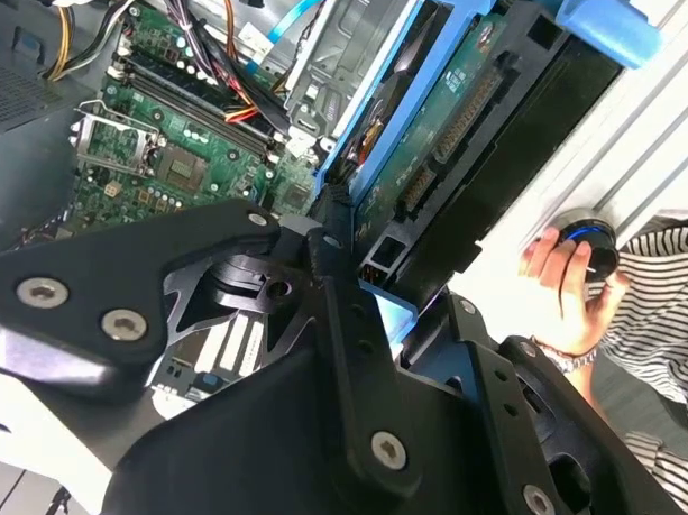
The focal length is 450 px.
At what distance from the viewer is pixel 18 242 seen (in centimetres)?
40.6

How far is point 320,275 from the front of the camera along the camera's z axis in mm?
107

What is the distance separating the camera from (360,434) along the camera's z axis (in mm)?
63

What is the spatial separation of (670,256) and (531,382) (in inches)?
29.51

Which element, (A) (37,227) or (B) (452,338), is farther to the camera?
(A) (37,227)

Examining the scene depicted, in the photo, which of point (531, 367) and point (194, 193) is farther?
point (194, 193)

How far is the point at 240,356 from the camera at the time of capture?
463 mm

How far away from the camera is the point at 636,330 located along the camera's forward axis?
752mm

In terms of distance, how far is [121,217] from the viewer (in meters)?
0.462

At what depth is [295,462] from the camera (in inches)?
2.45

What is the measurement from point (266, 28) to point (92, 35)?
0.149m

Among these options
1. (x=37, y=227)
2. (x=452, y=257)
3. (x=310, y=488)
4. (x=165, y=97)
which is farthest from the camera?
(x=37, y=227)

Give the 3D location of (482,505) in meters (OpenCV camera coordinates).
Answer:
(0.021, 0.038, 0.068)

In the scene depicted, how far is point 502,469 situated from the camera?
0.069 meters

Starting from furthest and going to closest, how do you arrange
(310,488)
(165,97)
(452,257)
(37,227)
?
1. (37,227)
2. (165,97)
3. (452,257)
4. (310,488)

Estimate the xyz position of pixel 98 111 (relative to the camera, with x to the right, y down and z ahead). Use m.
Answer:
(-0.216, -0.129, 0.389)

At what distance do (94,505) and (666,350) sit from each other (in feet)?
2.973

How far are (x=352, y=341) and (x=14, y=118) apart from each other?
35.2cm

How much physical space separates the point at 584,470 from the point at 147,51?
1.379ft

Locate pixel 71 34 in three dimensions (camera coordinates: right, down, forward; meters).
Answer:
(-0.219, -0.179, 0.353)

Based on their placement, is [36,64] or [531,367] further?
[36,64]

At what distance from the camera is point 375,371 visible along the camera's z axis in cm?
7.6

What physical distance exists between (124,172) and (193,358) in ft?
0.635
